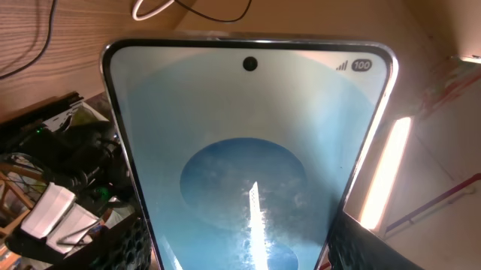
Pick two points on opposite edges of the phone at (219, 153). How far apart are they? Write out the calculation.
Physical size ~ 7.4 cm
Edge pixels: (124, 153), (365, 153)
Size in pixels = 365 - 124 = 241 px
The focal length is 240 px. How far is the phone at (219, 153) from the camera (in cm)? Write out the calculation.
Depth = focal length * physical size / size in pixels = 240 * 7.4 / 241 = 7.4 cm
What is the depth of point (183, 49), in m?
0.060
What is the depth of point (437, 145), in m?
2.064
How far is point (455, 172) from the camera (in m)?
1.907
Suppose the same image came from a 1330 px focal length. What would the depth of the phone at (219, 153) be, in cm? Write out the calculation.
Depth = focal length * physical size / size in pixels = 1330 * 7.4 / 241 = 40.8 cm
